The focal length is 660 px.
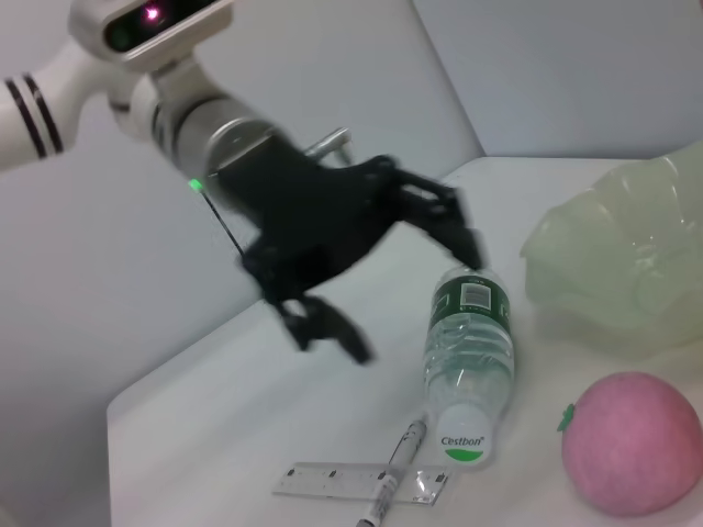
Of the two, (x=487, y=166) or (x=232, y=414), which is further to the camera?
(x=487, y=166)

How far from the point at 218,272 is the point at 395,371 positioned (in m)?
0.387

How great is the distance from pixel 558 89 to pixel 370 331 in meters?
0.342

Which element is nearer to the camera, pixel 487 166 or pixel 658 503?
pixel 658 503

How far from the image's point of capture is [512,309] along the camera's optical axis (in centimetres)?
54.4

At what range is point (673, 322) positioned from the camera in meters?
0.390

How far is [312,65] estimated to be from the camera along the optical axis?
0.856 metres

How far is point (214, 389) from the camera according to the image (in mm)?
699

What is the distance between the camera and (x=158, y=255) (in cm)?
83.2

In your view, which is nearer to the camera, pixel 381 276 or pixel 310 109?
pixel 381 276

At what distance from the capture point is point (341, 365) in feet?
1.995

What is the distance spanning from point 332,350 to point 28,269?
394mm

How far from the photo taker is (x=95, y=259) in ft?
2.645

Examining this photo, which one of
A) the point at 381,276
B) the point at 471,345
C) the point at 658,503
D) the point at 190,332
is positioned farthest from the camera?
the point at 190,332

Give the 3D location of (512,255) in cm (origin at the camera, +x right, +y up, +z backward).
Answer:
(14.5, 0.9, -62.9)

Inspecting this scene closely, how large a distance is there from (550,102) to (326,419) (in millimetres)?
449

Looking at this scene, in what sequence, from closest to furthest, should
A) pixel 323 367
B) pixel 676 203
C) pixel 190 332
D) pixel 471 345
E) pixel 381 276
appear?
pixel 471 345, pixel 676 203, pixel 323 367, pixel 381 276, pixel 190 332

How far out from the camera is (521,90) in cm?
78.9

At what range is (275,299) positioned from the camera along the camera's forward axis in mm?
373

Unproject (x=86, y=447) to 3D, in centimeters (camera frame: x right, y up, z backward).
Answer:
(-34.3, -23.0, -84.5)

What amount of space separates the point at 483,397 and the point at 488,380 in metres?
0.013

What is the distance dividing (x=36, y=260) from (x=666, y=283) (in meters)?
0.670

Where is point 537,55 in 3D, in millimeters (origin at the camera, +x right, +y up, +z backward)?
(194, 228, -729)
